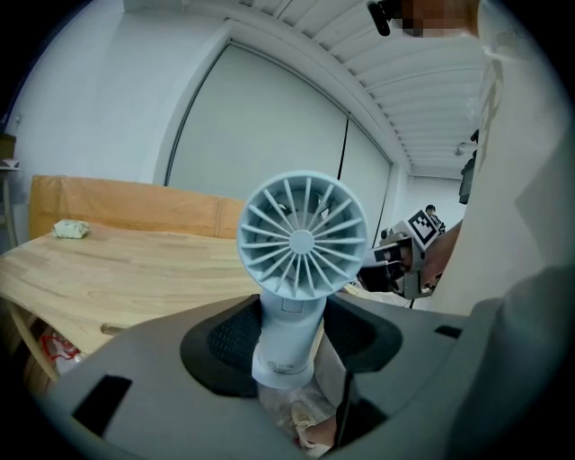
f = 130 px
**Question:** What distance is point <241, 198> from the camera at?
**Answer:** 1150 mm

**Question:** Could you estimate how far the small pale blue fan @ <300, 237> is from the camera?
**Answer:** 66 mm

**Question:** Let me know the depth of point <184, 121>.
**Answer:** 747 mm

